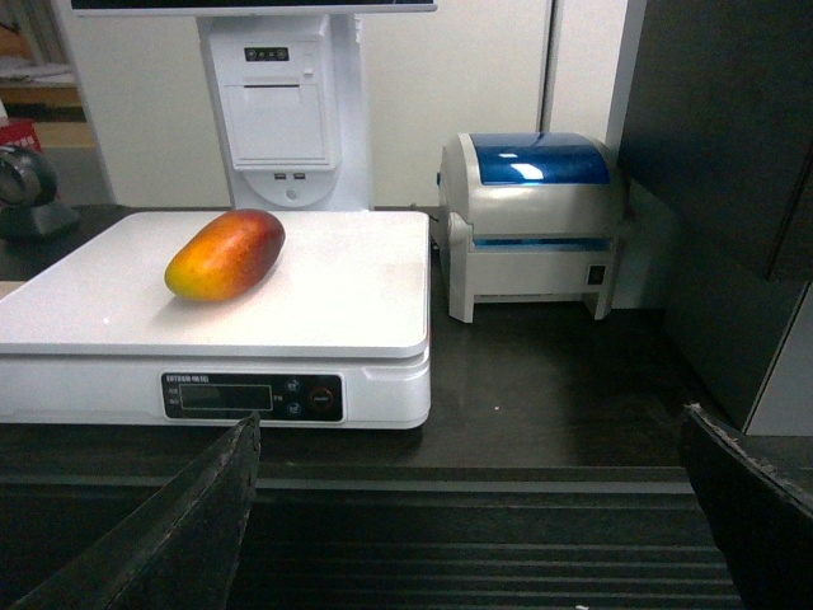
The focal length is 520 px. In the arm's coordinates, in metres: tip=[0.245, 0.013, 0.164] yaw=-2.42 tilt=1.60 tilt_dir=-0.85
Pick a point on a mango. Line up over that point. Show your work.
Mango: at (225, 254)
Where the gripper would land: below the image
Error right in the image ~ -0.155 m
Error up in the image ~ 0.281 m
Image right, in the arm's axes = (cos(yaw), sin(yaw)) = (cos(-2.42), sin(-2.42)) = (-0.751, -0.661)
Image up, in the arm's axes = (-sin(yaw), cos(yaw)) = (0.661, -0.751)
Move = error right * image right + error up * image up = -0.155 * (-0.751, -0.661) + 0.281 * (0.661, -0.751) = (0.302, -0.109) m
Goal = tip + move = (0.245, 0.013) + (0.302, -0.109) = (0.547, -0.096) m
Distance to move = sqrt(0.302**2 + (-0.109)**2) = 0.321 m
Lined up already (within 0.02 m)? 0.321 >= 0.02, so no
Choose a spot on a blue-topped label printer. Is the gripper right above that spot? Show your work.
Blue-topped label printer: at (532, 223)
Where the gripper would land: below the image
Error right in the image ~ 0.098 m
Error up in the image ~ 0.397 m
Image right, in the arm's axes = (cos(yaw), sin(yaw)) = (cos(-2.42), sin(-2.42)) = (-0.751, -0.661)
Image up, in the arm's axes = (-sin(yaw), cos(yaw)) = (0.661, -0.751)
Move = error right * image right + error up * image up = 0.098 * (-0.751, -0.661) + 0.397 * (0.661, -0.751) = (0.189, -0.363) m
Goal = tip + move = (0.245, 0.013) + (0.189, -0.363) = (0.434, -0.350) m
Distance to move = sqrt(0.189**2 + (-0.363)**2) = 0.409 m
Lined up (within 0.02 m)? 0.409 >= 0.02, so no
